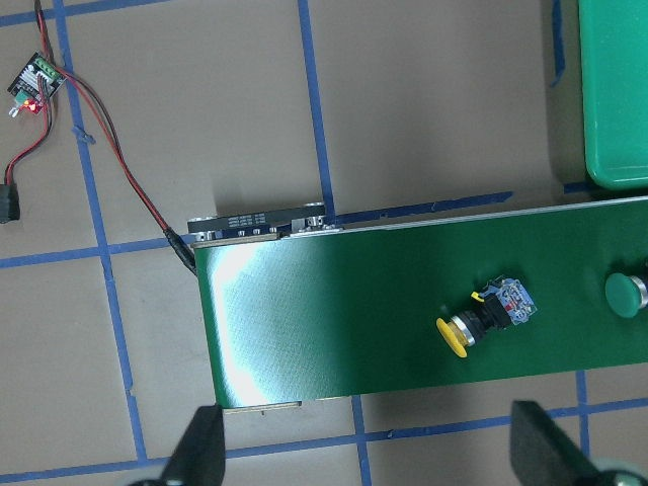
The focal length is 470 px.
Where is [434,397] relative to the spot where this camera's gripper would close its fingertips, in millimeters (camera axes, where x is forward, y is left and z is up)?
(343, -103, -106)

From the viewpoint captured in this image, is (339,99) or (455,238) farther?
(339,99)

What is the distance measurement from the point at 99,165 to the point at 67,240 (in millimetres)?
86

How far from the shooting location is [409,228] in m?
0.407

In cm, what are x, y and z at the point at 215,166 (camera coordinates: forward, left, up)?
(47.8, 11.4, 8.0)

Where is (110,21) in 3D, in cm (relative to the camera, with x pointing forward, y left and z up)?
(46.1, 21.3, 22.0)

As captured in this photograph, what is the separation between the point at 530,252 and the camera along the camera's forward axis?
1.343ft

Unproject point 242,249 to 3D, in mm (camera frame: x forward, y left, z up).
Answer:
(412, 74, -4)

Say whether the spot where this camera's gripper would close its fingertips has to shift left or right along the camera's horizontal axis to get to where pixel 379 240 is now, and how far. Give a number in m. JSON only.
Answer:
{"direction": "right", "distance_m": 0.033}

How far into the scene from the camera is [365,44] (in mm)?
462

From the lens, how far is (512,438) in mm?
143

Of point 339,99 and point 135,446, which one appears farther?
point 135,446

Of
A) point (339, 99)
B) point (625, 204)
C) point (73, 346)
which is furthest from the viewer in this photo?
point (73, 346)

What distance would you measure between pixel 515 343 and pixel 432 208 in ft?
0.500

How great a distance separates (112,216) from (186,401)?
0.212m

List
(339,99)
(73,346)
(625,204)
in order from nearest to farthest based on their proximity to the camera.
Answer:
(625,204) → (339,99) → (73,346)

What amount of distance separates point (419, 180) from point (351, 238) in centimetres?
11.7

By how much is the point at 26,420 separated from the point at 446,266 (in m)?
0.476

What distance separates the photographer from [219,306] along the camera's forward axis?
1.371ft

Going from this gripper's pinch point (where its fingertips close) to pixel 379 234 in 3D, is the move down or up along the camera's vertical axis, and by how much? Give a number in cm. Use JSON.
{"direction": "up", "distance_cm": 6.7}

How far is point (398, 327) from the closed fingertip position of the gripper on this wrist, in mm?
263

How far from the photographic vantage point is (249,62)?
1.526 feet

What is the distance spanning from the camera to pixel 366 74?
18.34 inches

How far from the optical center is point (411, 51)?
463 mm

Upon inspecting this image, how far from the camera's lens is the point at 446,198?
0.480 m

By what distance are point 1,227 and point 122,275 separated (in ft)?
0.439

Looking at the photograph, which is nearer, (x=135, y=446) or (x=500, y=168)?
(x=500, y=168)
